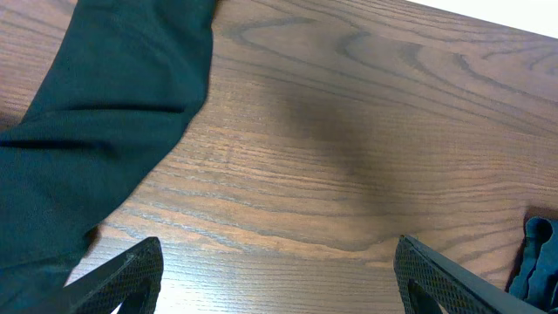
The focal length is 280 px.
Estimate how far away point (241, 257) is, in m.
0.294
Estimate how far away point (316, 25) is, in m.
0.357
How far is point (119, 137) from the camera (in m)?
0.290
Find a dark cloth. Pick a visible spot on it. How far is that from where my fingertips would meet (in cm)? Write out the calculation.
Where the fingertips would meet: pixel (275, 259), depth: about 9.5 cm
Dark cloth: pixel (119, 100), depth: about 29.8 cm
Ahead = object depth - fingertip depth = 29.8 - 9.5 = 20.3 cm
Right of the fingertips: about -16.7 cm
Down from the fingertips: about -9.3 cm
Distance = sqrt(ahead^2 + right^2 + down^2) = sqrt(20.3^2 + (-16.7)^2 + (-9.3)^2) = 27.9 cm
